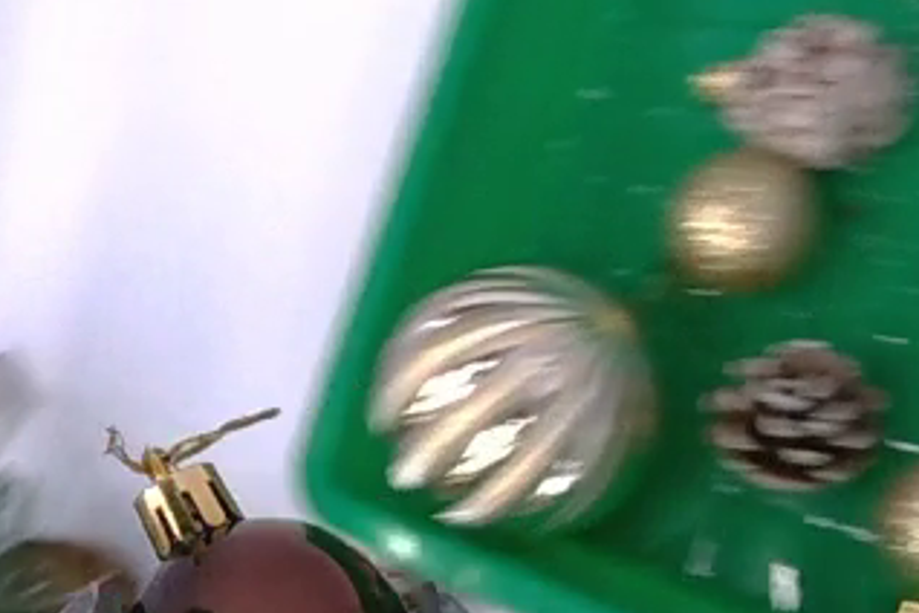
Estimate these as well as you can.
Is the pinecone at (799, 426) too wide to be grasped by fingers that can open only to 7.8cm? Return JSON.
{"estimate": false}
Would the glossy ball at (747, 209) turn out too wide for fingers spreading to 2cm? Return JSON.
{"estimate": true}
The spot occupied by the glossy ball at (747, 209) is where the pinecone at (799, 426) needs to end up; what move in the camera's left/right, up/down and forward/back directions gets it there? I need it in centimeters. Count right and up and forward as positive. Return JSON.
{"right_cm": -0.8, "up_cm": 5.6, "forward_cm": 1.3}
